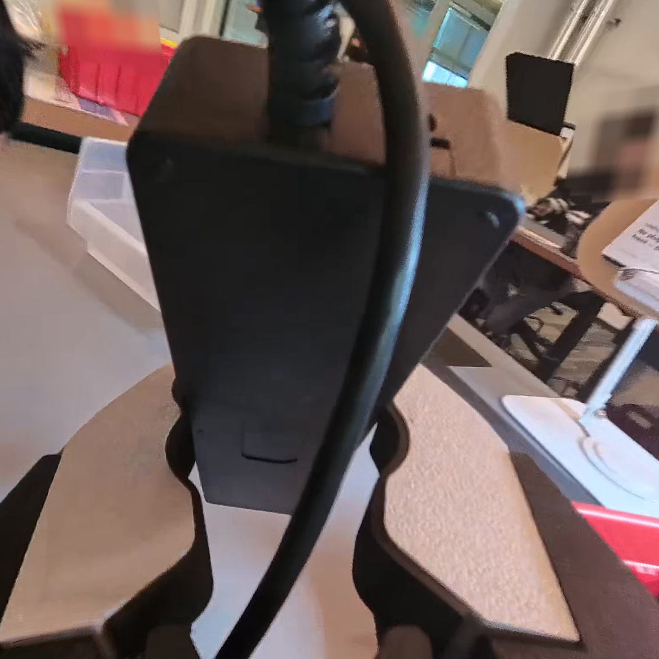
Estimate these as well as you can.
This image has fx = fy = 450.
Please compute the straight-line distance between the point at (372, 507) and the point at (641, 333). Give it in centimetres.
47.9 cm.

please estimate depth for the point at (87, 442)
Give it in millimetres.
87 mm.

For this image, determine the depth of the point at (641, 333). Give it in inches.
18.3 in.

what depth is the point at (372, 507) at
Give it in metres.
0.076 m.

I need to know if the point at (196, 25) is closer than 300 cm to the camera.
No.

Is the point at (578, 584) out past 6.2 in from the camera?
No.

